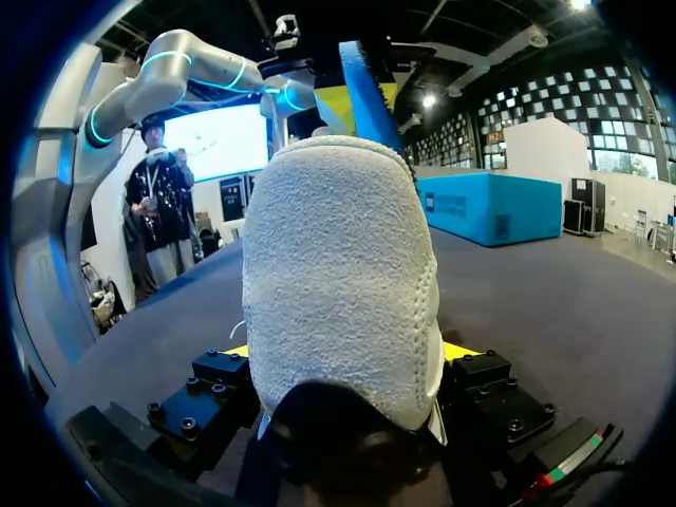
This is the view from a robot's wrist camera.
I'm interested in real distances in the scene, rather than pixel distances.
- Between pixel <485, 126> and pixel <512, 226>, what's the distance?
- 6.37 m
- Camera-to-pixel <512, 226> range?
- 0.36 m
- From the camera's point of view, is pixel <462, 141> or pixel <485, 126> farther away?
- pixel <462, 141>
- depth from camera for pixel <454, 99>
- 4.83 m
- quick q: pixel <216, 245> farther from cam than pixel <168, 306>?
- yes
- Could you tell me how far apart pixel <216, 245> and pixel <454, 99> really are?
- 7.24 m
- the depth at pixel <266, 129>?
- 1.60 m
